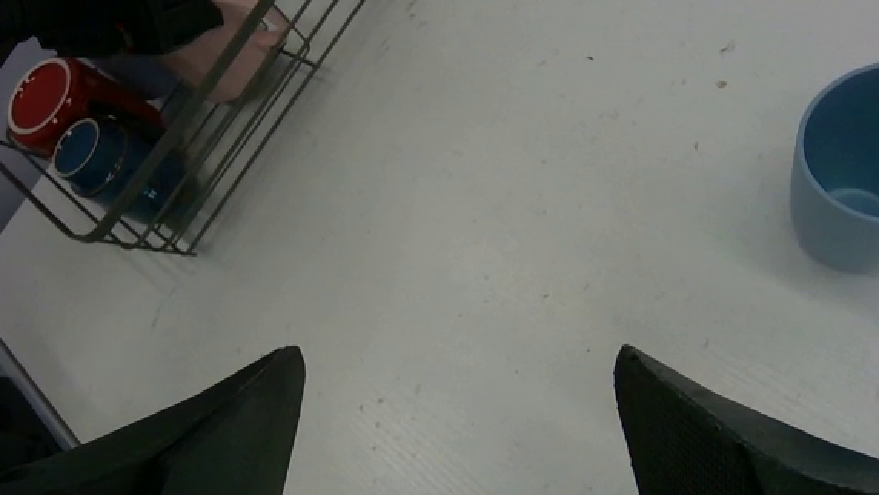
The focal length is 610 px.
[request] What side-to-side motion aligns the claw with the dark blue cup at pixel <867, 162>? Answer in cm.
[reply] 22.1 centimetres right
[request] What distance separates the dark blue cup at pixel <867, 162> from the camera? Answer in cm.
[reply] about 32.3 centimetres
